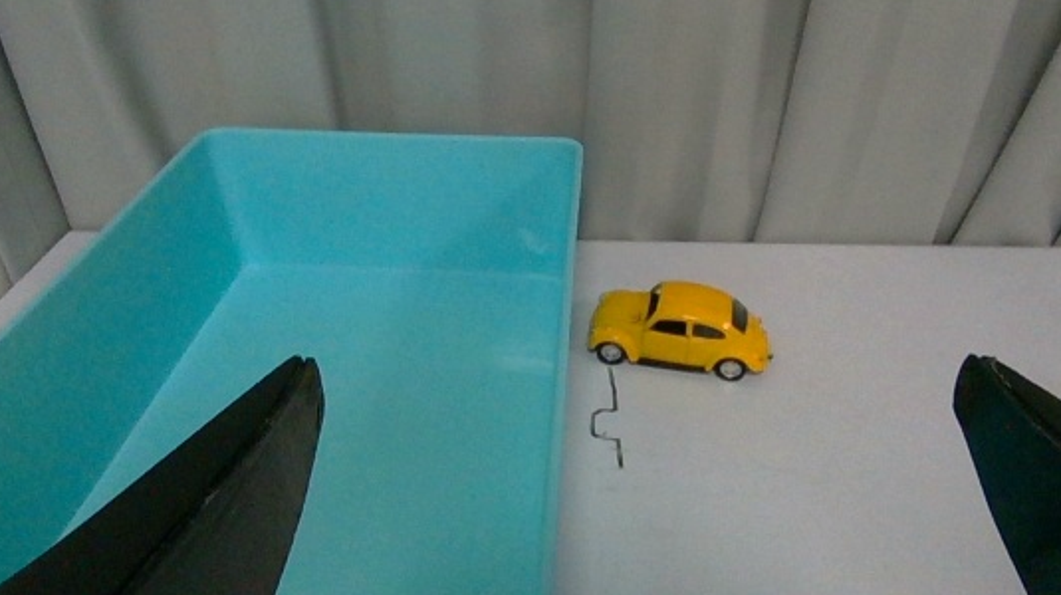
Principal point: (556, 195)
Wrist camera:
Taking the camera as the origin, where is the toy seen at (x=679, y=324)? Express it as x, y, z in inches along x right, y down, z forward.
(2.7, 2.9, 17.8)
